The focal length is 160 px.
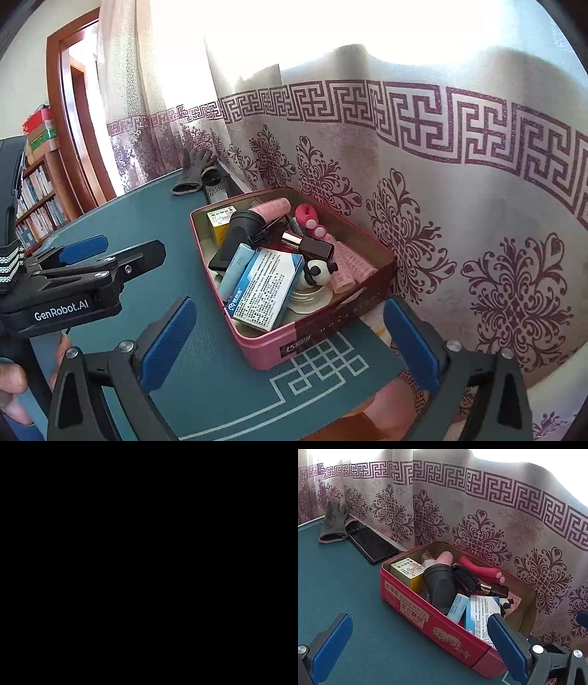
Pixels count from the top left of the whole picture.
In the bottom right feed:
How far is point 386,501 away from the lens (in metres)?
0.434

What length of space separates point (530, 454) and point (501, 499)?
9.8 centimetres

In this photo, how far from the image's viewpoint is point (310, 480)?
408 millimetres

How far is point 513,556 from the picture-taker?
0.303m

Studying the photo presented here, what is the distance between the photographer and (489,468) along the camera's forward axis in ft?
0.725

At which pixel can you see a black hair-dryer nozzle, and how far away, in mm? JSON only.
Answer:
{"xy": [440, 582], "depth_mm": 239}

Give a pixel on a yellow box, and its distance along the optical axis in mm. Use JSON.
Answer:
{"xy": [407, 570], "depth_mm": 265}

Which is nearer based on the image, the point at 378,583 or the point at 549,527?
the point at 549,527

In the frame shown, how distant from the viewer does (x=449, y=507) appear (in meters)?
0.327

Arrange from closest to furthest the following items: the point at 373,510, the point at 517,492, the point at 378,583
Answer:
the point at 517,492 < the point at 378,583 < the point at 373,510

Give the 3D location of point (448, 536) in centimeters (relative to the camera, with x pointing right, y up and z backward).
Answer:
(1.2, 7.0, -37.3)

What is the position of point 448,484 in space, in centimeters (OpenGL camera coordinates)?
(1.6, 16.6, -30.2)

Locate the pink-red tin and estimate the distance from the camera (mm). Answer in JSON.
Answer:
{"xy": [436, 627], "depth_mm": 203}

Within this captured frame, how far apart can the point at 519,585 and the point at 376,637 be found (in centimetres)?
27.4

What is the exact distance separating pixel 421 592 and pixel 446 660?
13.1 centimetres

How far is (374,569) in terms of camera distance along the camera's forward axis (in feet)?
1.101

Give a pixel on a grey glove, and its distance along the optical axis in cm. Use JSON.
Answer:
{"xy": [334, 525], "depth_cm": 40.4}

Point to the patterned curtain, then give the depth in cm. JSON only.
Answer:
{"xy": [497, 518], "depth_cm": 26.9}

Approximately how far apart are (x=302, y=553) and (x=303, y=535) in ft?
0.394

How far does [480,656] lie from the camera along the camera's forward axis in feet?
0.572

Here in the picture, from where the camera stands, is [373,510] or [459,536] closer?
[459,536]

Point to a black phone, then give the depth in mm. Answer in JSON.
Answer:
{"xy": [372, 544], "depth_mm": 393}

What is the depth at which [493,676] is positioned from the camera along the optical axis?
6.96 inches
